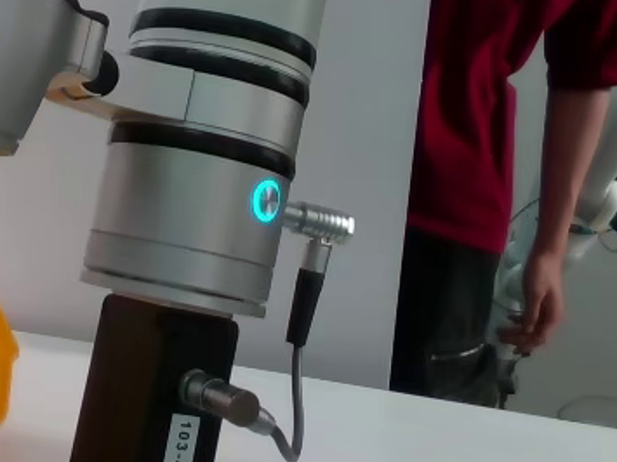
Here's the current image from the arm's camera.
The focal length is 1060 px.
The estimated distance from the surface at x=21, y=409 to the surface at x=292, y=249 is 26.7 centimetres.
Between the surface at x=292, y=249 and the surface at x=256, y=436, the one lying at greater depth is the surface at x=292, y=249.
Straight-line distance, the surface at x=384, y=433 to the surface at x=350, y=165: 22.2 centimetres.
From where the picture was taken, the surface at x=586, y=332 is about 230.5 centimetres away.
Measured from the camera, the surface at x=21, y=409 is 66.8 centimetres away.
